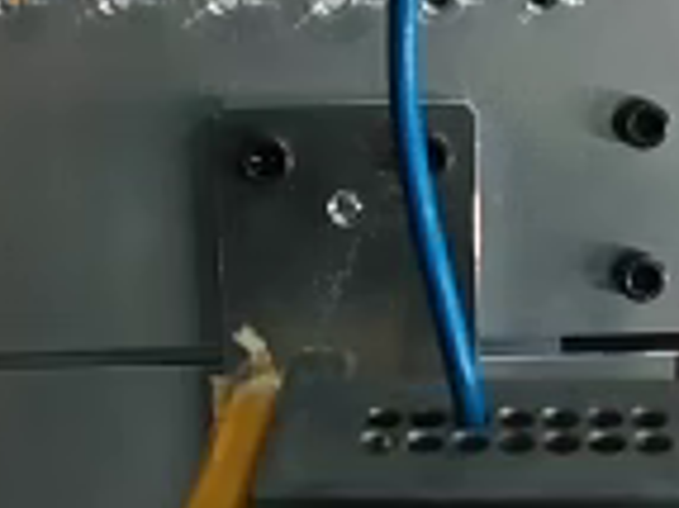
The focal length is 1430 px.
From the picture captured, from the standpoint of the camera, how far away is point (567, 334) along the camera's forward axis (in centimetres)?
28.3

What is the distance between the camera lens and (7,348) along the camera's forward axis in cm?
28.6

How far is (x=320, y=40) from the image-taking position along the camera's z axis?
0.272 meters

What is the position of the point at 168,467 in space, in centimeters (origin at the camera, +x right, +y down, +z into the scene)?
(-3.4, 4.3, 29.0)

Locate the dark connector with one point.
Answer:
(524,462)

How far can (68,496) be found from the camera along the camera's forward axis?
29.2 cm

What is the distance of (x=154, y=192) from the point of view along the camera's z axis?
10.99 inches

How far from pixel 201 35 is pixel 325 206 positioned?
4.0cm

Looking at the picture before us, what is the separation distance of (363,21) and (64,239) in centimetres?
7.1

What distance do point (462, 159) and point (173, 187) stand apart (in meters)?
0.056

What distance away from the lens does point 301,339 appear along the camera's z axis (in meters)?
0.279

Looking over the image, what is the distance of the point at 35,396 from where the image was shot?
0.288 m

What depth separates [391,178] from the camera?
0.272 m

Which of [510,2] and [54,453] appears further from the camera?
[54,453]

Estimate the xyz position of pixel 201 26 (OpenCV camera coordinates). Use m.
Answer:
(-0.026, -0.043, 0.272)
